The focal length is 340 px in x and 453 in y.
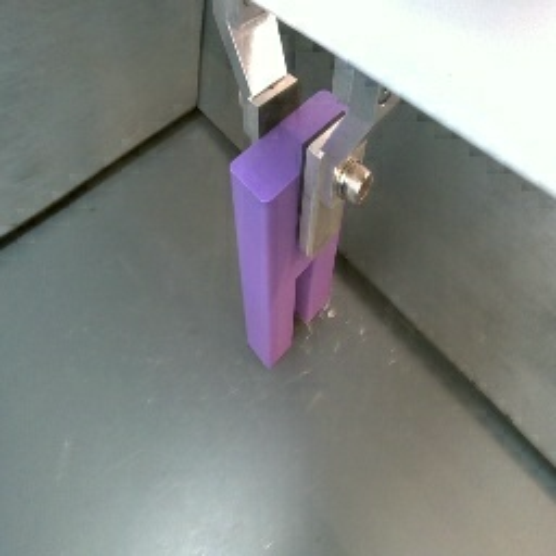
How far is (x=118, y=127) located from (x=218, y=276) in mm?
130

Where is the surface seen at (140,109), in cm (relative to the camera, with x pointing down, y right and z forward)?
(-10.3, -10.6, 27.2)

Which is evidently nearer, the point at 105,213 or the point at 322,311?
the point at 322,311

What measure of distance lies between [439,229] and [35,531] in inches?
9.23

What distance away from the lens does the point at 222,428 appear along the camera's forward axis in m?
0.180

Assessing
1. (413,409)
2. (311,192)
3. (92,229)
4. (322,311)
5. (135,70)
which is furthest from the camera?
(135,70)

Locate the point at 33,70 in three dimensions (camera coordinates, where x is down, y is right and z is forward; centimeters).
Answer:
(-11.0, -16.6, 23.6)

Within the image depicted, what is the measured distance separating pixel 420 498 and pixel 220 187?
19.9 centimetres

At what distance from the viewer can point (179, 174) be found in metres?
0.269

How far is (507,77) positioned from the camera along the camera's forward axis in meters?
0.056

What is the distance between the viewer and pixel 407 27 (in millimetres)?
65

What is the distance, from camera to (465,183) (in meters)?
0.180

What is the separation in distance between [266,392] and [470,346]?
11.0 cm

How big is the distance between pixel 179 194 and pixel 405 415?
0.632 feet

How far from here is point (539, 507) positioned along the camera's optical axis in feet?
0.527

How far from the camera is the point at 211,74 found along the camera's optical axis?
0.288m

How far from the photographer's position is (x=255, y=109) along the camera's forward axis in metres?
0.135

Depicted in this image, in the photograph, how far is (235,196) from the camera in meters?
0.138

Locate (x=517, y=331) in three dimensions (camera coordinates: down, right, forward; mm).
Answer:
(19, 122, 166)

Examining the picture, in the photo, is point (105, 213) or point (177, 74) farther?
point (177, 74)

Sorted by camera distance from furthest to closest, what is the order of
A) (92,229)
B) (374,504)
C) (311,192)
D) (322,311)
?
(92,229) → (322,311) → (374,504) → (311,192)

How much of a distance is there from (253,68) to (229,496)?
146 mm

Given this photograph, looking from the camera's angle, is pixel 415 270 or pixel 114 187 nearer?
pixel 415 270
